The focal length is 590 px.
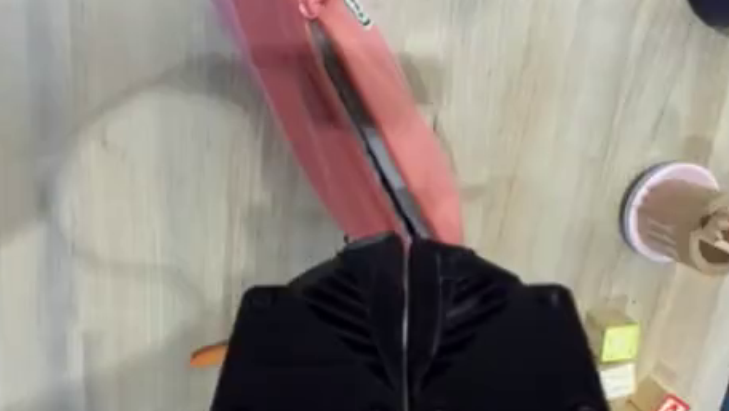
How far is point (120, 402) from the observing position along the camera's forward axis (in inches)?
16.78

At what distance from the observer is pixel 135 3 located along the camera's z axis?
356mm

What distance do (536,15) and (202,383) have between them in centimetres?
35.2

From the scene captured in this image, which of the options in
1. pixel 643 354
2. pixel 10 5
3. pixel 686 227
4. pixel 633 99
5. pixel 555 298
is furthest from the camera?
pixel 643 354

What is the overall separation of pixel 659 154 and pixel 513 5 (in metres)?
0.166

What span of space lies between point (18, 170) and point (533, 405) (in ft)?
1.183

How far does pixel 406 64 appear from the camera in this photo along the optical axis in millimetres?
389

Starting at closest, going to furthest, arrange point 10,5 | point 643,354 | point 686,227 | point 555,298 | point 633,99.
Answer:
point 555,298
point 10,5
point 686,227
point 633,99
point 643,354

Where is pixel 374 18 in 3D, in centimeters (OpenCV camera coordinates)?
(0.7, -12.0, 37.8)

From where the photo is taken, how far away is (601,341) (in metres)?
0.446

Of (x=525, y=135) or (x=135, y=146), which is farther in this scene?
(x=525, y=135)

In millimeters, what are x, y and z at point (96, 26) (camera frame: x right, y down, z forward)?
(-157, -105, 356)

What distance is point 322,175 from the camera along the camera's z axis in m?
0.359

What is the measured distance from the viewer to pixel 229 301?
1.371 feet

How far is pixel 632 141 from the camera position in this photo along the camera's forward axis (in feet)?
1.417

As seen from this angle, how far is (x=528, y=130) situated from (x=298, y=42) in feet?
0.647

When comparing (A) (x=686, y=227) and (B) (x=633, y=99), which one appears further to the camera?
(B) (x=633, y=99)

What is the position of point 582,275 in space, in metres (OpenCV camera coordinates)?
(0.175, 0.056, 0.459)

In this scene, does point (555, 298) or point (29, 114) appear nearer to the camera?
point (555, 298)

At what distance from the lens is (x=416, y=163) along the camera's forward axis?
326 mm

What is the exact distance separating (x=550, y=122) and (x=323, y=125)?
184 millimetres

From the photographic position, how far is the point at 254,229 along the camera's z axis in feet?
1.330

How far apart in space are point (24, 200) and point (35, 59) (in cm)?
8.7
